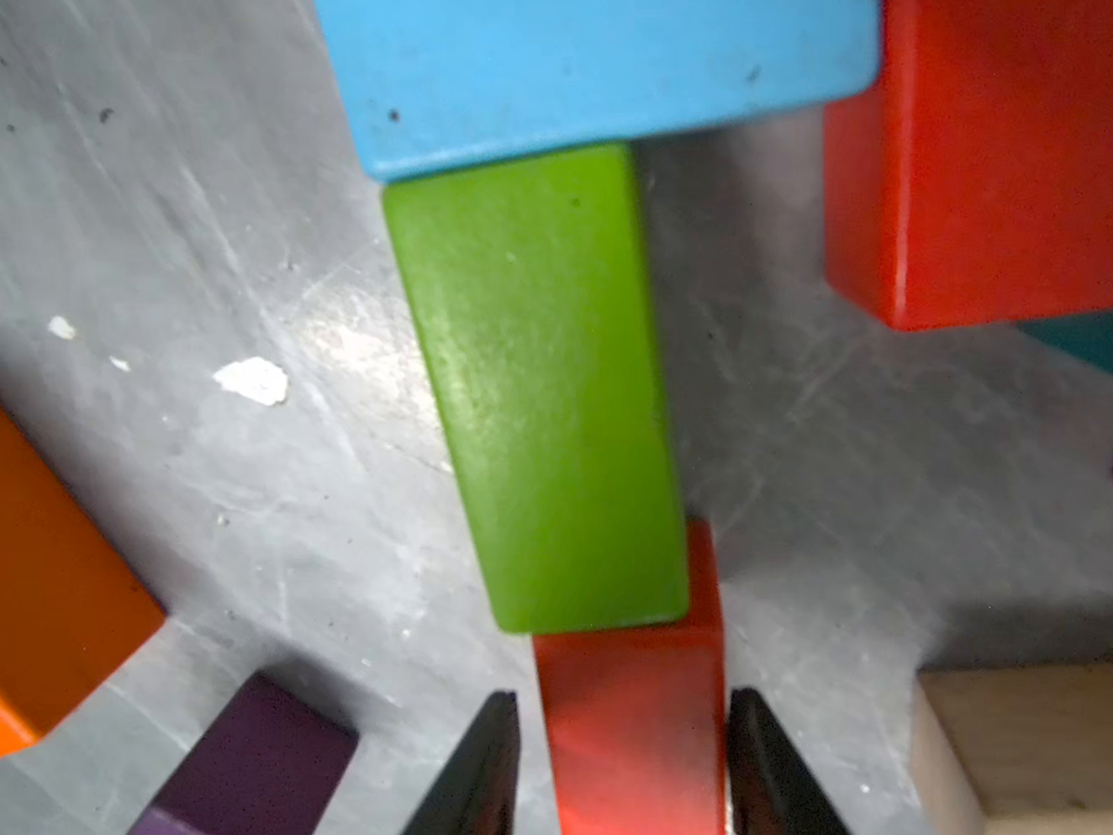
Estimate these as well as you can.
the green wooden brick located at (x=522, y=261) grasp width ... 2.9 centimetres.
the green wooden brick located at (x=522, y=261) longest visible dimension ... 6.0 centimetres.
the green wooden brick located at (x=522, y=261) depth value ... 6.7 centimetres.
